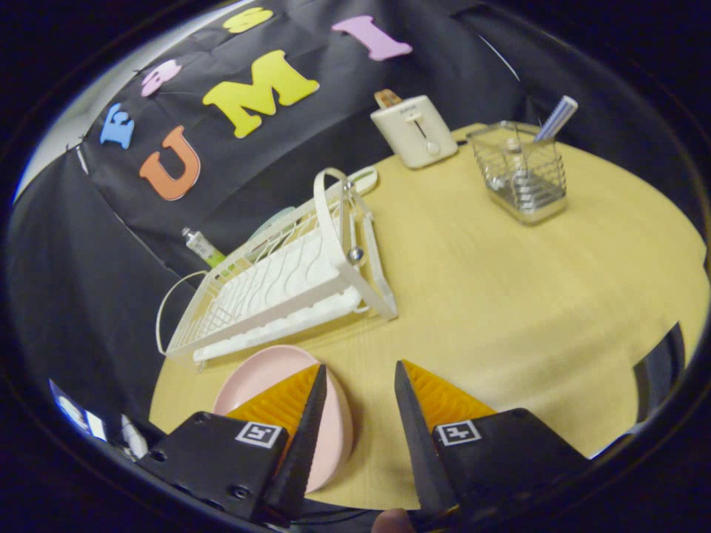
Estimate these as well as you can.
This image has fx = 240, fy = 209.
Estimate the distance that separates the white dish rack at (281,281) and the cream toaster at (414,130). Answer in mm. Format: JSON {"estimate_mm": 385}
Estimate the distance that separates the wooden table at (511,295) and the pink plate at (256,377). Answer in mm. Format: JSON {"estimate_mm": 290}
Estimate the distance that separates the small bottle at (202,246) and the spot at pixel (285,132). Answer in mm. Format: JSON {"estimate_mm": 476}
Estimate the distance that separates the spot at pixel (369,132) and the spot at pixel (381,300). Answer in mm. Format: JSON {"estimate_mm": 682}
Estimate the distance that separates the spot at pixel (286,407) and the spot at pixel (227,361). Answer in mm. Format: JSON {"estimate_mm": 310}
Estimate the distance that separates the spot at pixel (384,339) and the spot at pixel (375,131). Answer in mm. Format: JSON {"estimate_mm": 712}
